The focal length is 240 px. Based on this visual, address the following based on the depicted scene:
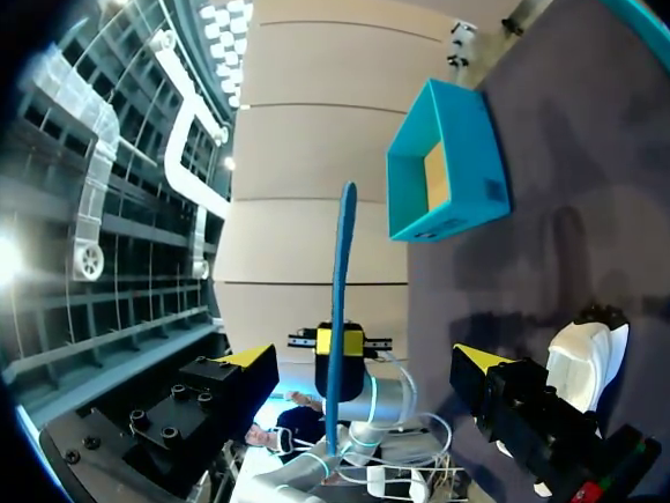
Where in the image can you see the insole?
(340, 276)

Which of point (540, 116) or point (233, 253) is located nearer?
point (540, 116)

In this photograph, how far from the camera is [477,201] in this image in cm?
35.6

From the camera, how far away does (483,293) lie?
447mm

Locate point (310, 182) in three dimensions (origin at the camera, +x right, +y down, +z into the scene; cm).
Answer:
(-20.8, -55.7, 190.5)

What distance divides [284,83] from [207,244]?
209.93 inches

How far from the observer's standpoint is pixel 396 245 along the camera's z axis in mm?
1798

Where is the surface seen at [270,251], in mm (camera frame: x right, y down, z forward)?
(-462, -2, 1712)

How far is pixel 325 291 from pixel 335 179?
0.89 metres

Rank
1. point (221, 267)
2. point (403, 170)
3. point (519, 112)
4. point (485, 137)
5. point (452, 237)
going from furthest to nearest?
point (221, 267) > point (403, 170) > point (452, 237) > point (485, 137) > point (519, 112)

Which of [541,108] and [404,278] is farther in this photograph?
[404,278]

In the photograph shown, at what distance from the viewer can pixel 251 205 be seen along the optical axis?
1.89 m

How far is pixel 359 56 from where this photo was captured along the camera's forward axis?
1.52 meters

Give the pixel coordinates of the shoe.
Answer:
(586, 350)

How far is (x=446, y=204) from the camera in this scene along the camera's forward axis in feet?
1.20

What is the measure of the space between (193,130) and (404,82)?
17.674 feet

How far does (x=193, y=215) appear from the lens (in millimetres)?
5434

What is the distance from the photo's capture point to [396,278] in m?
1.69

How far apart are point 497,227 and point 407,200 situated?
13.92 inches
